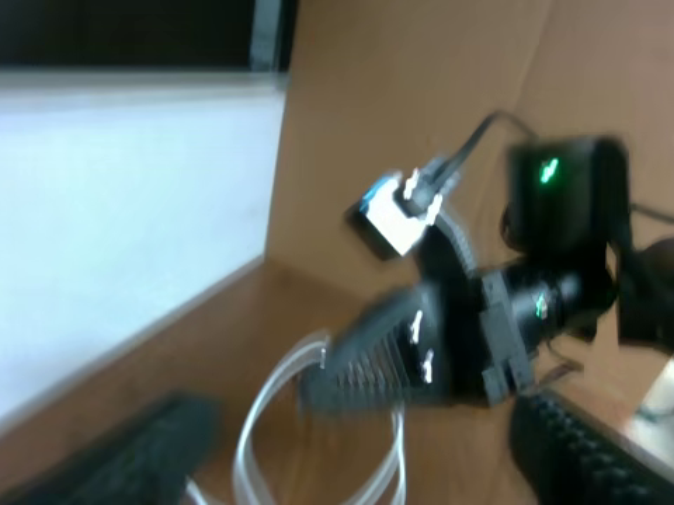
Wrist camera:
Measured from the camera, is the point at column 454, row 270 farther than the point at column 539, row 63? Answer: No.
Looking at this photo, what's the depth of the point at column 480, row 459? Report lengths in centimeters. Roughly is fine. Reply in plain English. Answer: That's 65 centimeters.
what depth is the point at column 212, row 278 at
Report lengths in centimeters. Roughly is fine. Reply in plain English. Answer: Its depth is about 88 centimeters.
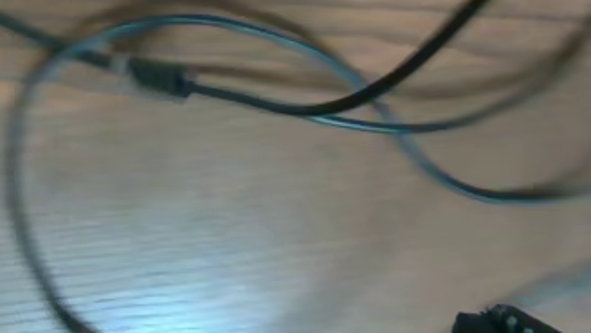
Measured from the camera, is the point at column 146, row 69 farther than the point at column 573, row 112? Answer: No.
Looking at this photo, what's the depth of the point at column 512, row 200? Report lengths in centimeters. Roughly is fine. Reply in plain English. Answer: That's 32 centimeters.
what depth is the point at column 490, row 112 at
Report lengths in centimeters. Roughly is fine. Reply in plain English. Answer: Its depth is about 32 centimeters.
